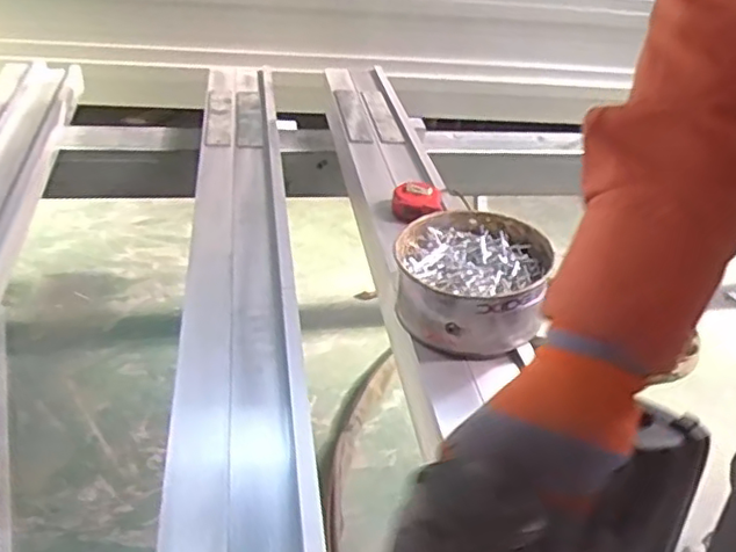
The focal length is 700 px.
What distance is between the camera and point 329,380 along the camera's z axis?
1551 millimetres

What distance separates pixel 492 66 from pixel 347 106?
1.431 meters

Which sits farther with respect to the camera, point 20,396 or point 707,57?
point 20,396

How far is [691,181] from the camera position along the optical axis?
31.0cm

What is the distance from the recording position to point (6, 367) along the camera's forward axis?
1.491 metres

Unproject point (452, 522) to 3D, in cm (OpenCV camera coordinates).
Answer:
(3.1, 9.1, 25.9)

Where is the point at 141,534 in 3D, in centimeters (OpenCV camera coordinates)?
(-38.8, 44.2, 119.6)

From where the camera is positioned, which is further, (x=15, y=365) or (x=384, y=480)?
(x=15, y=365)

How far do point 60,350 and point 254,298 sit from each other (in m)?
0.971

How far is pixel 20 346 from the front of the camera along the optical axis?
1.553 meters

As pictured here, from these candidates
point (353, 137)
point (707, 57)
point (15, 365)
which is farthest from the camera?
point (15, 365)

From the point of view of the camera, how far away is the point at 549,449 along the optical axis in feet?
0.942

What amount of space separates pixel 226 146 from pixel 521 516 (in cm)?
97.7

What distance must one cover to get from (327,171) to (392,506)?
0.645 meters

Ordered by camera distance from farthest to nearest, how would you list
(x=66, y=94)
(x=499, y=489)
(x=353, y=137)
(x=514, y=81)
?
(x=514, y=81)
(x=66, y=94)
(x=353, y=137)
(x=499, y=489)

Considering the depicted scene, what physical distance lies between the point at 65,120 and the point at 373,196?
1.872 ft

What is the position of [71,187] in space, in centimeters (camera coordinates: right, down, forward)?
(-51.5, -15.4, 121.4)

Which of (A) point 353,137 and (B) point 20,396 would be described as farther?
(B) point 20,396

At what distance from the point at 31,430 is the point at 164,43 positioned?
145.9 centimetres

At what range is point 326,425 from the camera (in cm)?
144.6

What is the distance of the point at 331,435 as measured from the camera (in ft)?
4.696

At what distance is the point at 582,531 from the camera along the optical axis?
0.279 meters

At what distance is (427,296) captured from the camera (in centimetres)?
69.2
